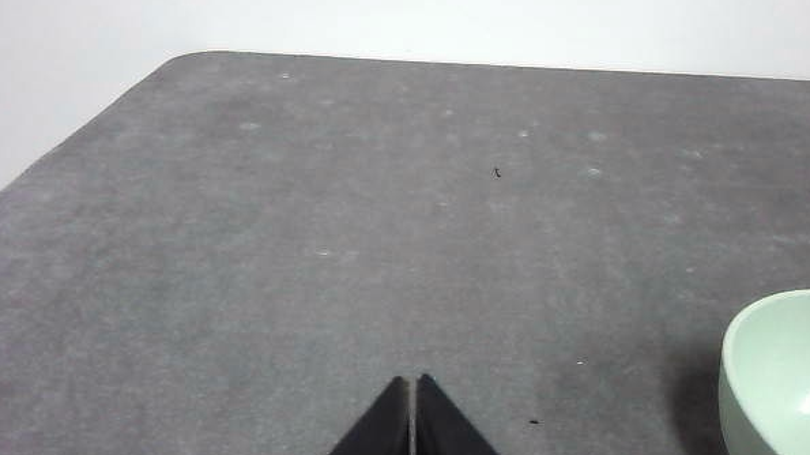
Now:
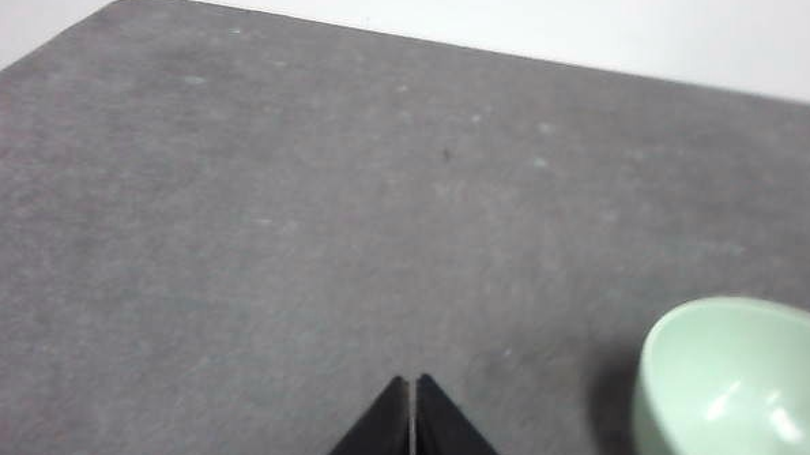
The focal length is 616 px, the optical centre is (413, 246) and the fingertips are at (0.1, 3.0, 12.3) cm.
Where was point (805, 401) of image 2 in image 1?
out of view
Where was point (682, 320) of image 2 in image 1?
[761, 315]
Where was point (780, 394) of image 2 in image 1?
out of view
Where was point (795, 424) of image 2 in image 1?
out of view
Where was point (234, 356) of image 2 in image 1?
[307, 384]
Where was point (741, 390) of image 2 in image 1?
out of view
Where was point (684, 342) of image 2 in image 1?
[765, 337]
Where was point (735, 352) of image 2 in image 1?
out of view
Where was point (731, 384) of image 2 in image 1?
out of view
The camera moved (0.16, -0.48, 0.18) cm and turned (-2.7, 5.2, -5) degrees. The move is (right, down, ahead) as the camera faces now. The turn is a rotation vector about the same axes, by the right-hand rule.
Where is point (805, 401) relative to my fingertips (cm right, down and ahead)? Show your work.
Match in image 1: out of view, so can't triangulate
Depth ≈ 28.1 cm
Right of the camera ≈ 17.7 cm
Down from the camera ≈ 7.0 cm
Offset = (right, down, depth) - fingertips = (17.7, 7.0, 28.1) - (0.1, 3.0, 12.3) = (17.6, 4.0, 15.8) cm
Would closing now pinch that exact spot? no
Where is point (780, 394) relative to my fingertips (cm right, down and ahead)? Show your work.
Match in image 1: out of view, so can't triangulate
Depth ≈ 28.5 cm
Right of the camera = (x - centre x) × depth / focal length = (780 - 413) × 28.5 / 616 = 17.0 cm
Down from the camera = (y - centre y) × depth / focal length = (394 - 246) × 28.5 / 616 = 6.8 cm
Offset = (right, down, depth) - fingertips = (17.0, 6.8, 28.5) - (0.1, 3.0, 12.3) = (16.9, 3.8, 16.2) cm
Would closing now pinch that exact spot? no
